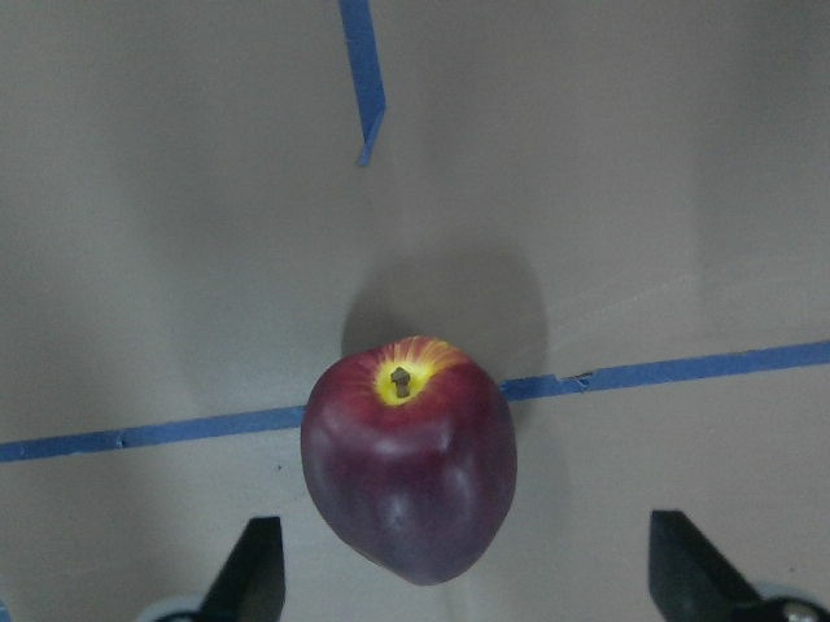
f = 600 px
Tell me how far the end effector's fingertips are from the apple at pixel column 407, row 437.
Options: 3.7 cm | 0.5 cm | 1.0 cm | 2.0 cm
3.7 cm
